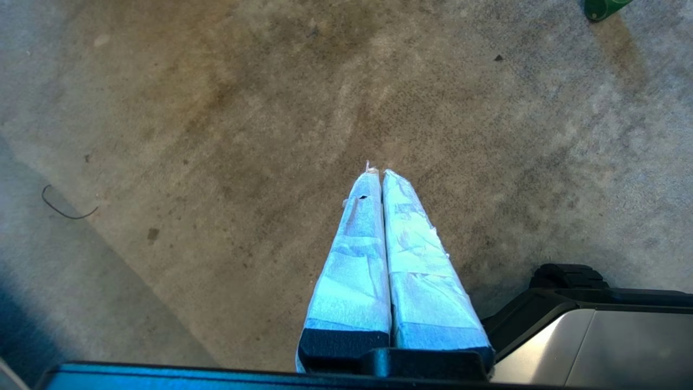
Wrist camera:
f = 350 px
The distance from the camera to the spot at (217, 58) exceeds that to the spot at (677, 317) by 242 millimetres.
Judging by eye, the spot at (61, 50) is 596 millimetres from the camera.
A string stretched from the spot at (155, 195) to the spot at (231, 197) would measure 135 millimetres.
Seen from the camera, the spot at (155, 195) lies at a depth of 602 millimetres.
In this image, the depth of the spot at (110, 24) is roughly 594 millimetres.
